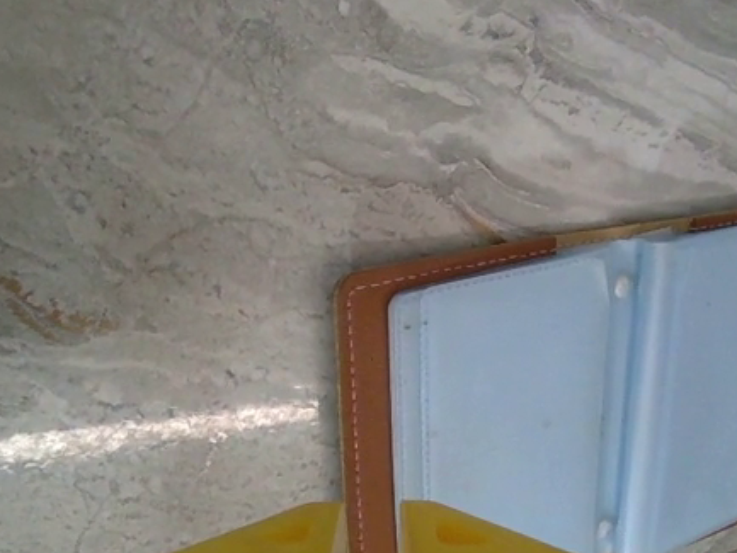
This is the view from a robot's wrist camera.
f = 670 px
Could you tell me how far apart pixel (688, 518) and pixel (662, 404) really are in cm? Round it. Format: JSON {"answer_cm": 4}
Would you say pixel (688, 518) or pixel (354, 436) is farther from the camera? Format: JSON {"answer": "pixel (688, 518)"}
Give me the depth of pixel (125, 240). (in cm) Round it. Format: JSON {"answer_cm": 12}
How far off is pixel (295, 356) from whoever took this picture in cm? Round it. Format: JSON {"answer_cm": 14}
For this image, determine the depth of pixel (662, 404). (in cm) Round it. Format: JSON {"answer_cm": 18}
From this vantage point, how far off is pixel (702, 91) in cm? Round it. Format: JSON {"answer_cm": 17}
